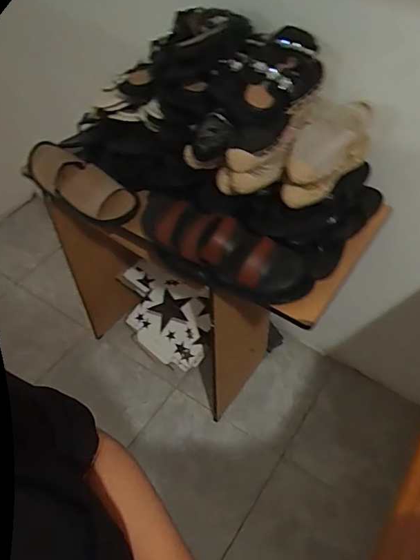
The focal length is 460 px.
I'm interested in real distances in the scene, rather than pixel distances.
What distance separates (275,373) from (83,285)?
2.475 feet

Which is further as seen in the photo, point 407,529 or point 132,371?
point 132,371

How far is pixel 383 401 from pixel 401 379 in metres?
0.10

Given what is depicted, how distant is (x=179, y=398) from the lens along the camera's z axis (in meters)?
1.56

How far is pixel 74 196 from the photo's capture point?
101.3 cm

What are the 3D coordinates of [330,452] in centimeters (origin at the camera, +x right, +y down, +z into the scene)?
(37.8, 54.1, 143.1)

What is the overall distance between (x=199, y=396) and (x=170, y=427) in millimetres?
141

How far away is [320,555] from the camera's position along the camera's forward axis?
1.22 meters

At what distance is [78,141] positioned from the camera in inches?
44.90

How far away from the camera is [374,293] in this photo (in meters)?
1.25

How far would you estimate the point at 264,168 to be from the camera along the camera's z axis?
2.753 feet

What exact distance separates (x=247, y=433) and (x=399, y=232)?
0.79m

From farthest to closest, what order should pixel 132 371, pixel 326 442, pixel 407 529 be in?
pixel 132 371 > pixel 326 442 > pixel 407 529

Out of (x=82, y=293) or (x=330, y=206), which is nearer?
(x=330, y=206)

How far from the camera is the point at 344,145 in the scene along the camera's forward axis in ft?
2.71

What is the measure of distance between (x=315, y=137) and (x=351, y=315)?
670 mm

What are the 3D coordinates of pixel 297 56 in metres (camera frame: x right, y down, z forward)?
(0.168, -0.431, 0.882)

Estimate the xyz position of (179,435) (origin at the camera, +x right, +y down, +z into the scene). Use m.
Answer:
(-0.098, 0.507, 1.490)

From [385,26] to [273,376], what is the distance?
1107 mm

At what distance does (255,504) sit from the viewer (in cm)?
133.4

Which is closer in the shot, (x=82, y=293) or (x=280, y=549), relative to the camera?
(x=280, y=549)

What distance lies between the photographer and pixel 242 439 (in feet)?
4.80

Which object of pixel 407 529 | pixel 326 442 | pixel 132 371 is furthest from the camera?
pixel 132 371
